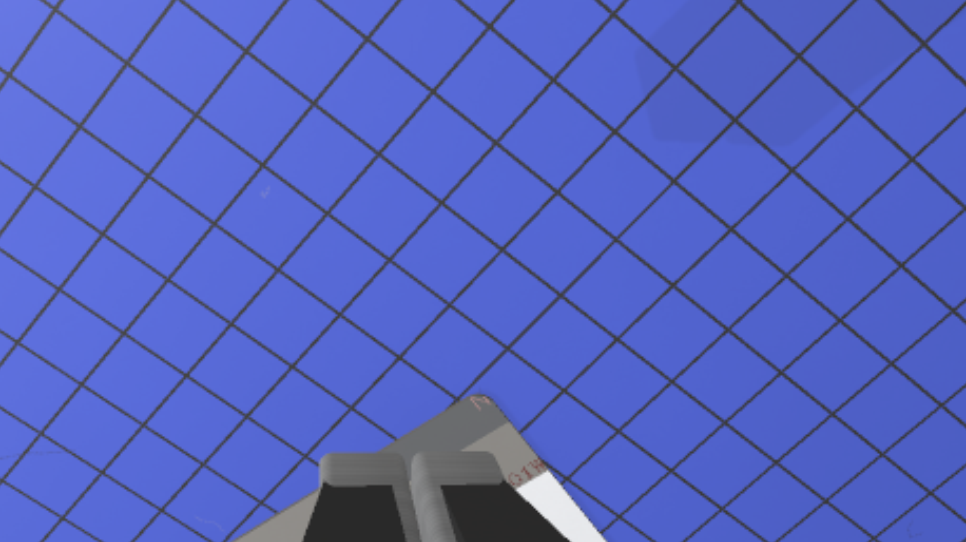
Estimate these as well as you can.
Compared with the jaws, is the spot at pixel (294,296) on the left or the right? Left, judging by the image.
Under 10 cm from my fingertips to the spot at pixel (218,182)? (yes/no) yes
How much reach is still needed along the approach axis to get level with the spot at pixel (294,296)? Round it. The spot at pixel (294,296) is 4 cm ahead.
What vertical offset, in the gripper frame, lies between the spot at pixel (294,296) and the gripper's approach axis? Round it. Looks like 2 cm up.
